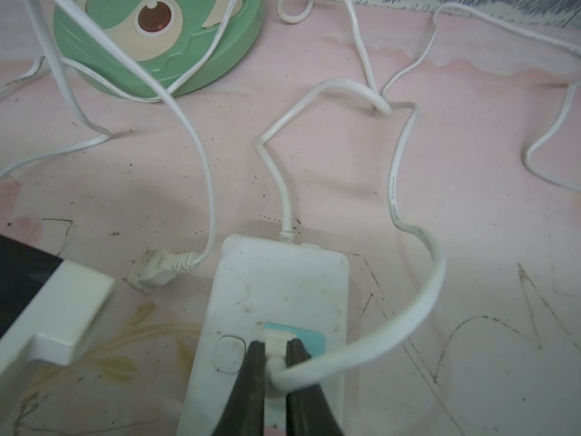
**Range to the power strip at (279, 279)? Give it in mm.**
That's 144 millimetres.

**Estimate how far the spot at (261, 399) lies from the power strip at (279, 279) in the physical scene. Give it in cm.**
7.7 centimetres or so.

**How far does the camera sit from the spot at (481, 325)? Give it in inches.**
It's roughly 6.6 inches from the lens.

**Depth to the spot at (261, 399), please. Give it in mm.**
It's roughly 69 millimetres from the lens.

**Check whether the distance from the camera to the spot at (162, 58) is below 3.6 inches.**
no

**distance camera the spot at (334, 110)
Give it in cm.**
The spot at (334, 110) sits about 22.3 centimetres away.

